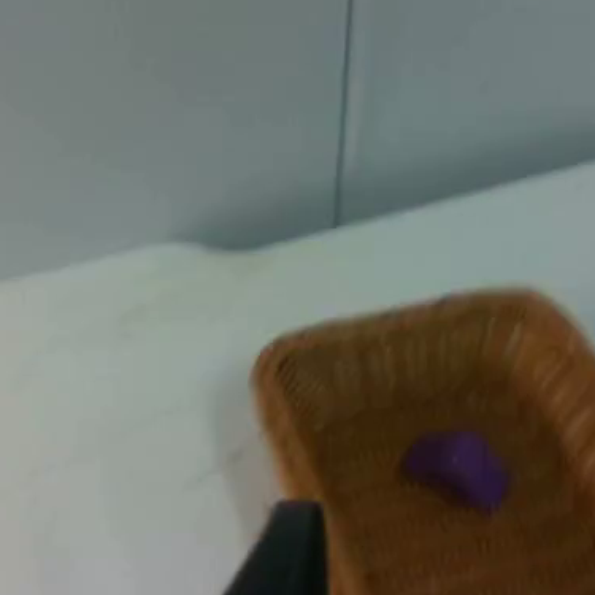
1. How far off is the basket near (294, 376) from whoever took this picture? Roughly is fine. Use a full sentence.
From where the picture was taken, the basket near (294, 376) is about 22 in away.
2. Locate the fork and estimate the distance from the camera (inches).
I don't see the fork anywhere in the frame.
